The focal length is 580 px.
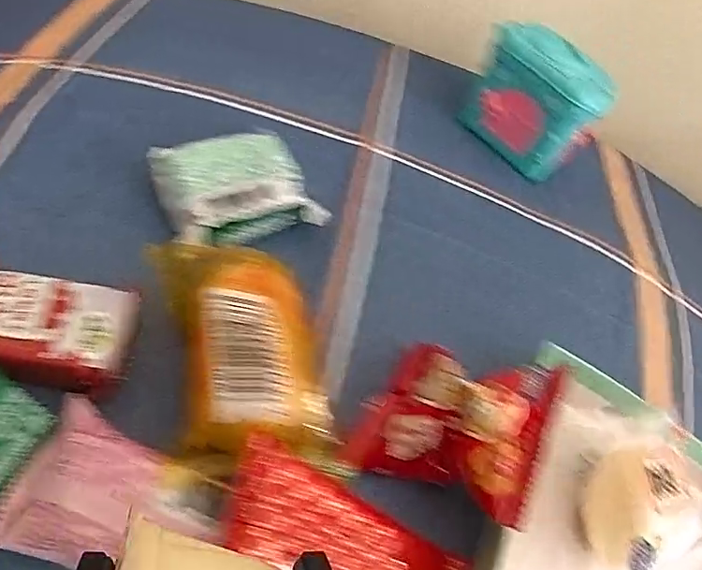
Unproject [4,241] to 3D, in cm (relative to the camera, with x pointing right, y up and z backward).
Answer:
(-15.9, 2.7, -23.6)

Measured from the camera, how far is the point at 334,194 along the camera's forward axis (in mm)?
313

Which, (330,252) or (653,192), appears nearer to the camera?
(330,252)

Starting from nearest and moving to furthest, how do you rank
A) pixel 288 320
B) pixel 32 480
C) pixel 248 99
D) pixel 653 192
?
1. pixel 32 480
2. pixel 288 320
3. pixel 248 99
4. pixel 653 192

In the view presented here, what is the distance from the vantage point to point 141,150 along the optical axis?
0.293 metres

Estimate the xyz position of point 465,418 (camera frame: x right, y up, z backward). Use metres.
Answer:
(0.044, -0.048, -0.210)

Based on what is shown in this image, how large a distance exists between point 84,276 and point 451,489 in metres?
0.188

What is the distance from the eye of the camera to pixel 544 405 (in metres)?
0.218

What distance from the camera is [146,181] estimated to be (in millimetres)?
280

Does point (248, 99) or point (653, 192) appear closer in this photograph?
point (248, 99)

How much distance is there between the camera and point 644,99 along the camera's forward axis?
47.1 cm

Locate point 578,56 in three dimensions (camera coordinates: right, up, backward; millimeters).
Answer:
(165, 164, -359)

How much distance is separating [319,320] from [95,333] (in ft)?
0.338

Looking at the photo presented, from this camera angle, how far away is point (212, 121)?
321mm

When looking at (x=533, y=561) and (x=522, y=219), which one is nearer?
(x=533, y=561)

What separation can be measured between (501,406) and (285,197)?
0.135m

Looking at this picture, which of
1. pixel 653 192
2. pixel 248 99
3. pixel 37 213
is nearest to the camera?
pixel 37 213

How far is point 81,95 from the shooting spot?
30.8cm

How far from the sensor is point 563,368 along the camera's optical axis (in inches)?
9.01

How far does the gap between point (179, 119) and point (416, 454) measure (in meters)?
0.224

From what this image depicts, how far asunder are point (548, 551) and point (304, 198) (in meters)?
0.200

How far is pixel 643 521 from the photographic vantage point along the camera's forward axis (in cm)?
21.1

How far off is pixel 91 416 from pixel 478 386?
14.2 centimetres
